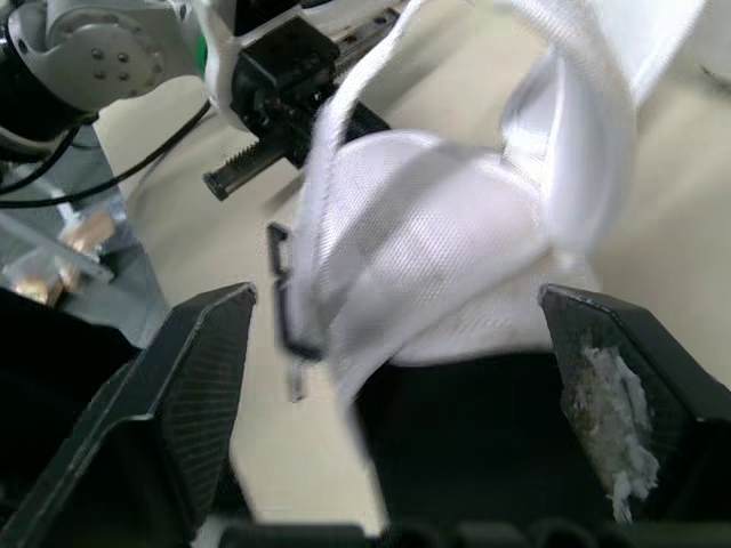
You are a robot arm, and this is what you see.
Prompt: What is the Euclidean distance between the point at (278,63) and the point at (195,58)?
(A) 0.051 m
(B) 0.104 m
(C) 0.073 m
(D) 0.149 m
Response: (C)

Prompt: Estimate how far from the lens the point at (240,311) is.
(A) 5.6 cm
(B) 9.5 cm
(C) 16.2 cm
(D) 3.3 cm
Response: (B)

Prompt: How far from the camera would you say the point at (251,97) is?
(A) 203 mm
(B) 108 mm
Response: (A)

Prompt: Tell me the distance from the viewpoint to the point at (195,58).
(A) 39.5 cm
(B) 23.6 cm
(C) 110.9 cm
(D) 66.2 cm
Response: (B)

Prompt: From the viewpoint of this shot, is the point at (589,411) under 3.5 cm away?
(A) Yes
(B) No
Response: (B)

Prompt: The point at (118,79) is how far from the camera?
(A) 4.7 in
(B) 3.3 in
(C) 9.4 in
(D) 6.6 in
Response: (C)

